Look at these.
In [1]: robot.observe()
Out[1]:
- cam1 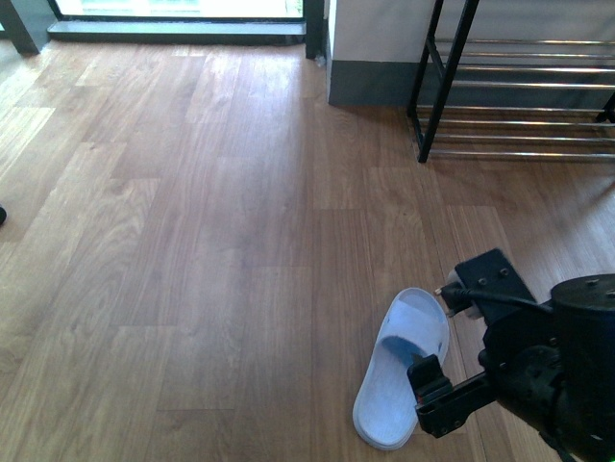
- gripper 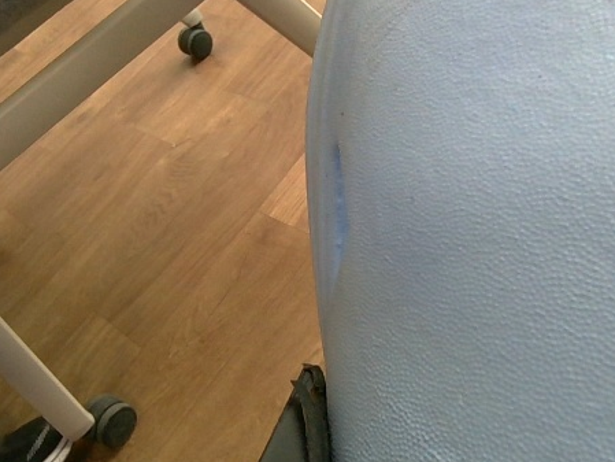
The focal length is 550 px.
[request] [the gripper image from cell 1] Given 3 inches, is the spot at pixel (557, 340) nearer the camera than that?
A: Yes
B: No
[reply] A: Yes
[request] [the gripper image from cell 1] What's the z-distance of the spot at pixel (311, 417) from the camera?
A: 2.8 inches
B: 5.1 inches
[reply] A: 2.8 inches
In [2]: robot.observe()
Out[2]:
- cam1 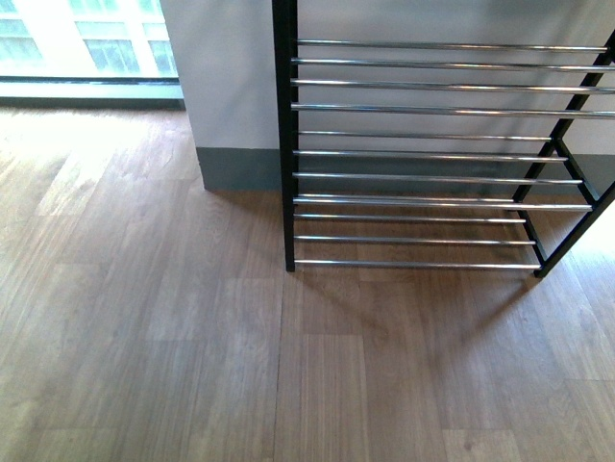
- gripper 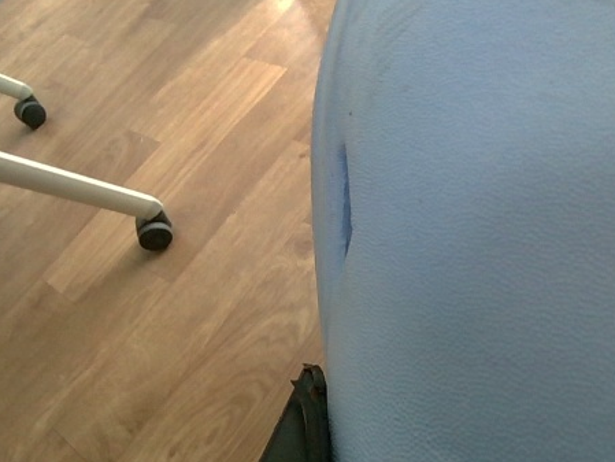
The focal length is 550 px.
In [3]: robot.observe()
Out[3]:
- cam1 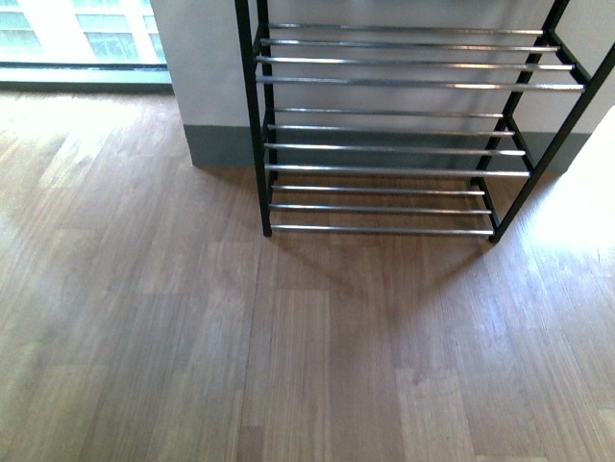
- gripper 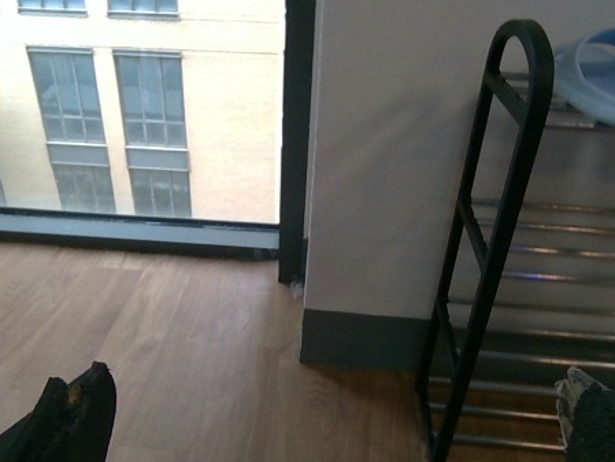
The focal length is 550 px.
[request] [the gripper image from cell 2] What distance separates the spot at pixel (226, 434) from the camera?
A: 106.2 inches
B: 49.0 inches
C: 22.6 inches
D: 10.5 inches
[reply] C: 22.6 inches
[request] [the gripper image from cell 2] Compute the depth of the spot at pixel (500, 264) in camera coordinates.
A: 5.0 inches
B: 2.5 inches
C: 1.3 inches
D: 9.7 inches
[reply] B: 2.5 inches
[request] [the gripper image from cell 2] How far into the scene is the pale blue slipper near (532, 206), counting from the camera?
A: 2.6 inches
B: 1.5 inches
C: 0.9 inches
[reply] A: 2.6 inches
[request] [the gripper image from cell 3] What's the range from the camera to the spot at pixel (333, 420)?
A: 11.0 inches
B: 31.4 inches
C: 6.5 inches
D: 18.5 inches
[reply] B: 31.4 inches
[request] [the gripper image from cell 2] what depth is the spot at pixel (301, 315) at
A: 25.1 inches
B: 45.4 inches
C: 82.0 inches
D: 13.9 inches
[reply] A: 25.1 inches
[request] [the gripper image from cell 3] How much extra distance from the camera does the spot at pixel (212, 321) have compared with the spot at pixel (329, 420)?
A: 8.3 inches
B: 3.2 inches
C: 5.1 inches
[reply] A: 8.3 inches
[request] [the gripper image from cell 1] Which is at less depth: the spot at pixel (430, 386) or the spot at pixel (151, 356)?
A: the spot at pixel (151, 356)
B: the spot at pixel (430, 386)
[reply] B: the spot at pixel (430, 386)
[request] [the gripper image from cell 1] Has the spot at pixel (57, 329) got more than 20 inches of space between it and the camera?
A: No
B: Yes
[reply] B: Yes
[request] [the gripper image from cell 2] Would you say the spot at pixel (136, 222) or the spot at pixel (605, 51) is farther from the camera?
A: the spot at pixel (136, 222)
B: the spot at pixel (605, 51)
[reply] A: the spot at pixel (136, 222)
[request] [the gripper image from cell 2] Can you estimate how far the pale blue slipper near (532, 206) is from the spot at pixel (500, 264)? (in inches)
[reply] 0.3 inches
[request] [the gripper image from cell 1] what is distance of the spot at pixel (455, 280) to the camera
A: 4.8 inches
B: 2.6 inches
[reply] B: 2.6 inches
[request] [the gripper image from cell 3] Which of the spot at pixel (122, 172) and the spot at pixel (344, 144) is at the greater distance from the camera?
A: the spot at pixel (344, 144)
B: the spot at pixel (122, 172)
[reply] B: the spot at pixel (122, 172)
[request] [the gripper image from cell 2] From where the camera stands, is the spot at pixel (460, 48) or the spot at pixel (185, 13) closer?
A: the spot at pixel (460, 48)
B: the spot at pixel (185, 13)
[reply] A: the spot at pixel (460, 48)
